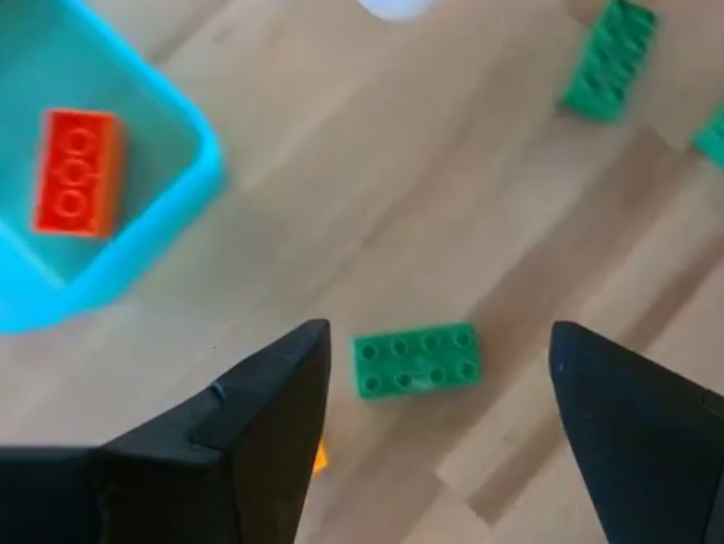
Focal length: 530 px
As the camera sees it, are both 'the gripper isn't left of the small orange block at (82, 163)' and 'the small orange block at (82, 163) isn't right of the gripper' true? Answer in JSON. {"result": "yes"}
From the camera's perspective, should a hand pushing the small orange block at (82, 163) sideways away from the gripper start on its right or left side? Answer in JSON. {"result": "right"}
